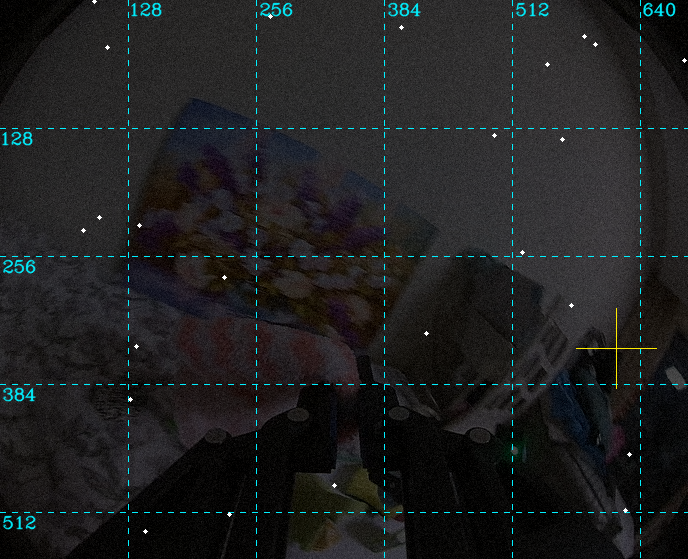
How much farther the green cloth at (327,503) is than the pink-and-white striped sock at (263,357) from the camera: 17.0 cm.
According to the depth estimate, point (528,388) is 64.8 cm from the camera.
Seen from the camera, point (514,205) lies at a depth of 62.5 cm.
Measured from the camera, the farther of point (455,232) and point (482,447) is point (455,232).
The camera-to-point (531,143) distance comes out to 54.5 cm.
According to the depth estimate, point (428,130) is 47.5 cm from the camera.
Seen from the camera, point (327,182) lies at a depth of 46.8 cm.
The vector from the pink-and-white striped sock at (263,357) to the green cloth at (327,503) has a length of 29.9 cm.
